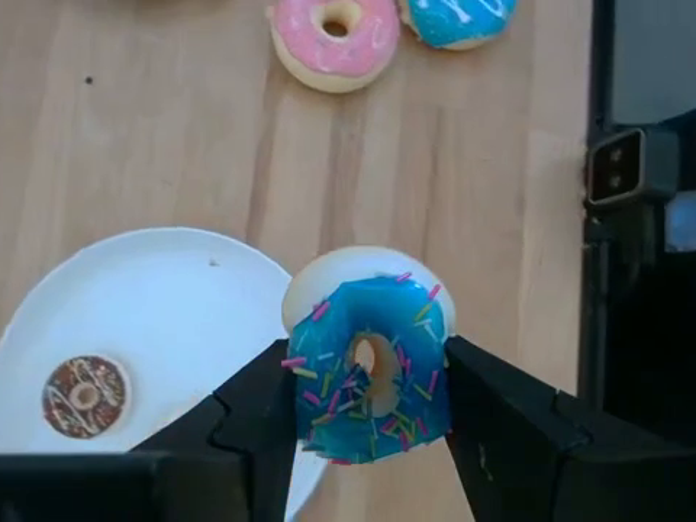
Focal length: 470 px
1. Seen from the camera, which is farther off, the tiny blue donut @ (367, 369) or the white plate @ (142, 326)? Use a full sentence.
Comparing the white plate @ (142, 326) and the tiny blue donut @ (367, 369), the more distant object is the white plate.
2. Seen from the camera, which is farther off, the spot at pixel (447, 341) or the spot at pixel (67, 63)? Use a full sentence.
Comparing the spot at pixel (67, 63) and the spot at pixel (447, 341), the more distant object is the spot at pixel (67, 63).
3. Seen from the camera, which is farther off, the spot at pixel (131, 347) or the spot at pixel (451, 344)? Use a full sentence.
Comparing the spot at pixel (451, 344) and the spot at pixel (131, 347), the more distant object is the spot at pixel (131, 347).
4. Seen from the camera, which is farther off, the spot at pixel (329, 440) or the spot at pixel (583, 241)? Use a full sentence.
Comparing the spot at pixel (583, 241) and the spot at pixel (329, 440), the more distant object is the spot at pixel (583, 241).
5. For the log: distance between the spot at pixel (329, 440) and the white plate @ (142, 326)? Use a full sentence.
The spot at pixel (329, 440) and the white plate @ (142, 326) are 0.217 m apart.
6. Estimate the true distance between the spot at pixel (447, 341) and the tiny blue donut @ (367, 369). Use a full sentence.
The vector from the spot at pixel (447, 341) to the tiny blue donut @ (367, 369) has a length of 0.018 m.
